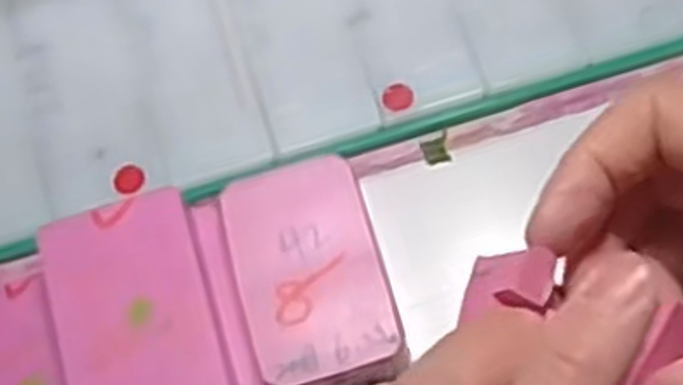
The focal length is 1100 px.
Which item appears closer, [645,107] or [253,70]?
[645,107]

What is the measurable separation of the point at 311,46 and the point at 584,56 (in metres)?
0.097

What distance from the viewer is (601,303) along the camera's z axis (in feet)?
0.621

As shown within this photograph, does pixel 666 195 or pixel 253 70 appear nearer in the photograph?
pixel 666 195

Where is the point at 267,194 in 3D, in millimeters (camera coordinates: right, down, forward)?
(-23, 1, 350)

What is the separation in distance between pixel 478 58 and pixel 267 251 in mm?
105

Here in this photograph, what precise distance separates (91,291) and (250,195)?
0.055 m

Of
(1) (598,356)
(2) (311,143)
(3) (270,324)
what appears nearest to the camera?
(1) (598,356)

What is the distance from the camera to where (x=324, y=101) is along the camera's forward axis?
1.260 feet

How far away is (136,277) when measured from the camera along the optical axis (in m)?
0.335

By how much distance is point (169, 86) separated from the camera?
0.393 meters

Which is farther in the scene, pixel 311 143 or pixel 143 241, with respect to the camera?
pixel 311 143

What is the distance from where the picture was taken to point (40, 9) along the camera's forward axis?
1.340 ft

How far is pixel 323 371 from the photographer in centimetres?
32.7

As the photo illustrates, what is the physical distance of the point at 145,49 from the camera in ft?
1.310

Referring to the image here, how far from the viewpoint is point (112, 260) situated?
33.8cm

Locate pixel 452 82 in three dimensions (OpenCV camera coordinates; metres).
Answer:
(0.038, -0.038, 0.382)

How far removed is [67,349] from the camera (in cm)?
33.2

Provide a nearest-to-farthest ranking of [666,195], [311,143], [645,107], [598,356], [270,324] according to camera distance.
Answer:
[598,356] < [645,107] < [666,195] < [270,324] < [311,143]

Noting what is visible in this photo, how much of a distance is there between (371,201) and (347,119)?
0.031m

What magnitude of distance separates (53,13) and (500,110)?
0.164 m

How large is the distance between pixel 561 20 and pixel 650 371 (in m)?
0.195

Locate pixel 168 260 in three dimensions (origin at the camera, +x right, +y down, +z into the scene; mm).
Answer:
(-51, 20, 337)
